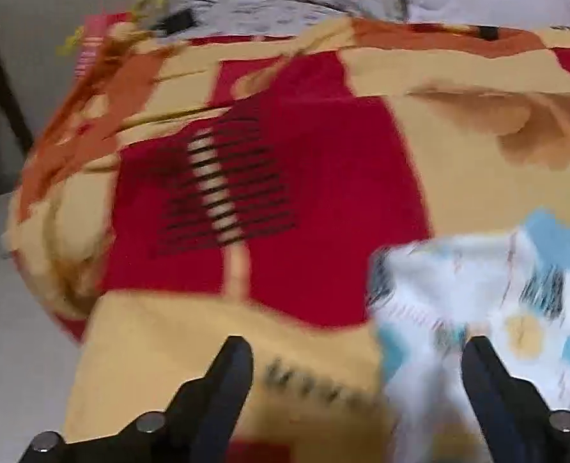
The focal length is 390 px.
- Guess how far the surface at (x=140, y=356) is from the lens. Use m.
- 0.216 m.
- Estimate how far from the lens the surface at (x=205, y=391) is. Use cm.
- 9.0 cm.
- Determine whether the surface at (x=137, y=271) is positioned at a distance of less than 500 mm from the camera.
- Yes.
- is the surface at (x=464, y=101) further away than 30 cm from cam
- No.
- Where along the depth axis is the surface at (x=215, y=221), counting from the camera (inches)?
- 10.1 in.
